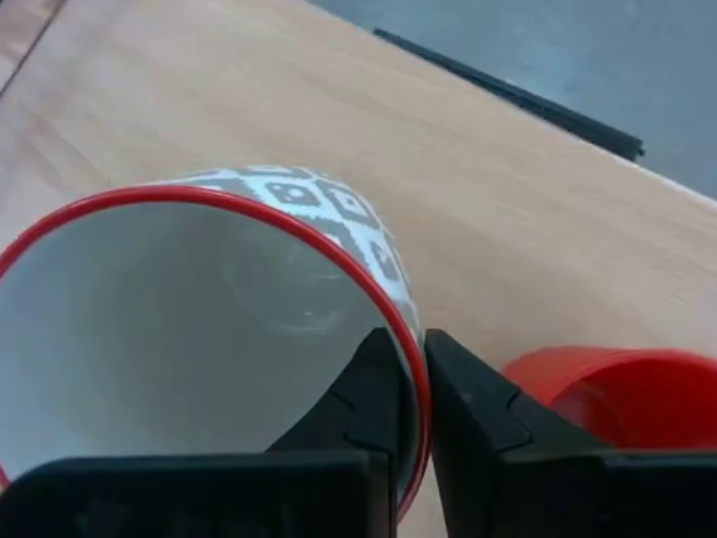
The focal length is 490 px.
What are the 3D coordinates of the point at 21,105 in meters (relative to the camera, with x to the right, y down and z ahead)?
(-0.177, -0.086, 0.259)

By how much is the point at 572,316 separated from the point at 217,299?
15.5 centimetres

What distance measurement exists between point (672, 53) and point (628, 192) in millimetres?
1296

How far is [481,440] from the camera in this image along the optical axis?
0.062 meters

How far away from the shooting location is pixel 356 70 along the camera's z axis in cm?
24.2

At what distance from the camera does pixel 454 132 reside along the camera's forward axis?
232 millimetres

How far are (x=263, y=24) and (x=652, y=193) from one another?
0.209 m

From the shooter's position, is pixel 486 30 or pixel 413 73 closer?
pixel 413 73

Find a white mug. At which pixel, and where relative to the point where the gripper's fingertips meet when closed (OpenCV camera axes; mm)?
[184,320], offset (-64, -4, 33)

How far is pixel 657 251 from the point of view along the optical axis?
21.4 centimetres

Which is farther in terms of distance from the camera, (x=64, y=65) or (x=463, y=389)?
(x=64, y=65)

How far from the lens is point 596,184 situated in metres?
0.221

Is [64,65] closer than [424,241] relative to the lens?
No

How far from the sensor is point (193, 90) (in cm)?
25.3

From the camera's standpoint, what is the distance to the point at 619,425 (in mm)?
200

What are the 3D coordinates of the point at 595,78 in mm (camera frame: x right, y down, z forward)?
(604, -486, 1212)

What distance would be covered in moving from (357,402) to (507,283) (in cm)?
16.4

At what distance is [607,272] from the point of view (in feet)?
0.708
